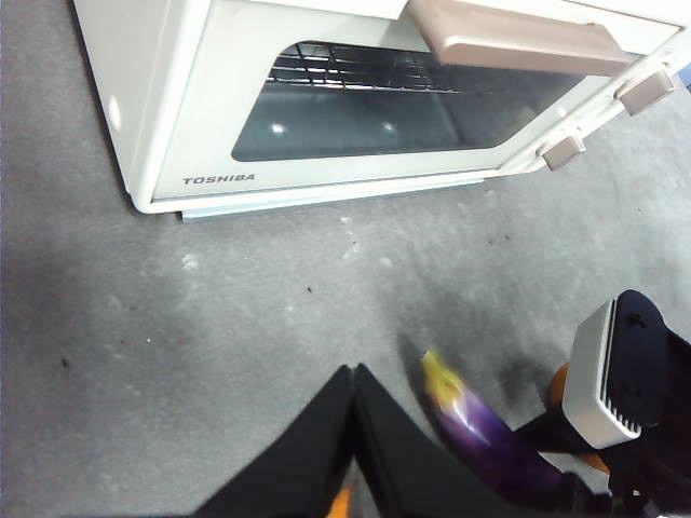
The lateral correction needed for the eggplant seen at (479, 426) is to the right.
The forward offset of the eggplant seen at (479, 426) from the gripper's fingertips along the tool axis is 152 mm.
